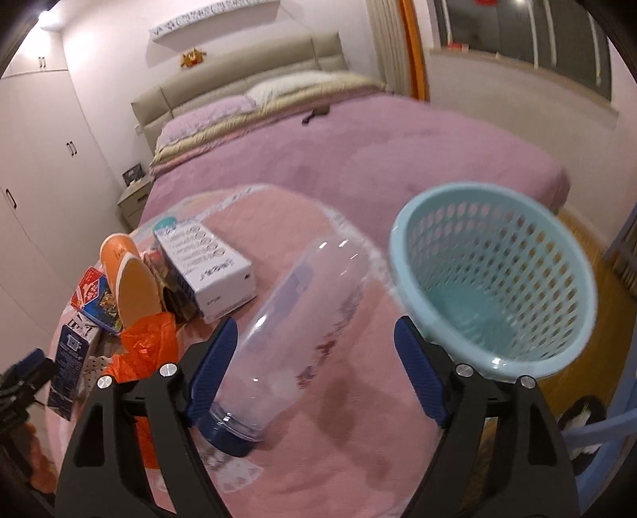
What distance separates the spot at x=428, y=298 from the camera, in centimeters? 39.4
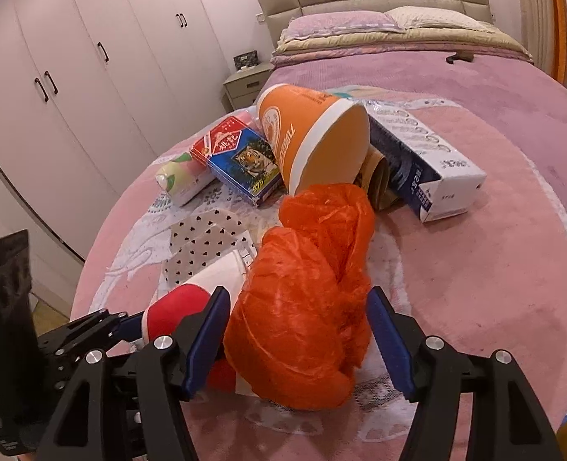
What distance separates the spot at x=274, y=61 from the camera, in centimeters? 124.8
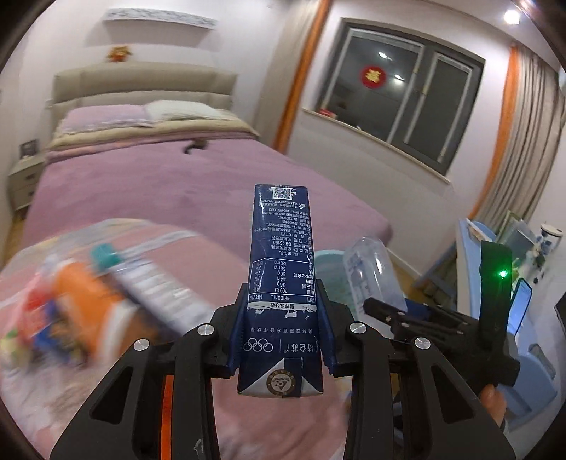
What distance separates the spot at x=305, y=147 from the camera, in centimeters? 217.8
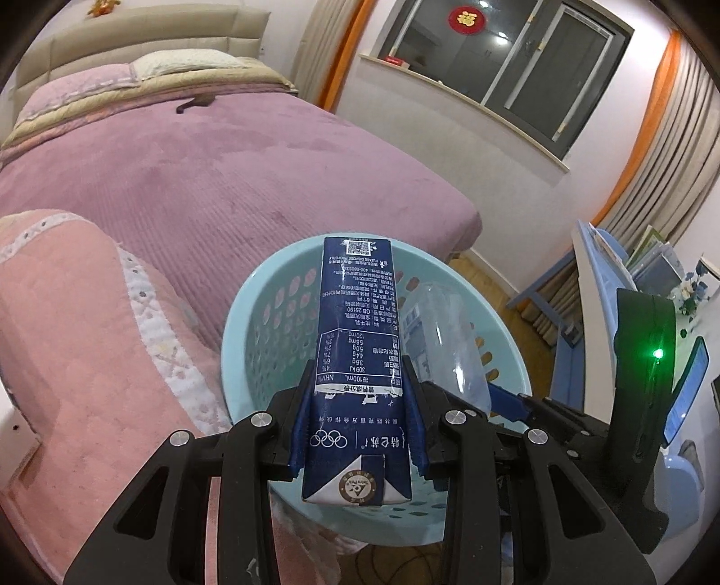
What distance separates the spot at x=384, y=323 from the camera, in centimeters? 12.0
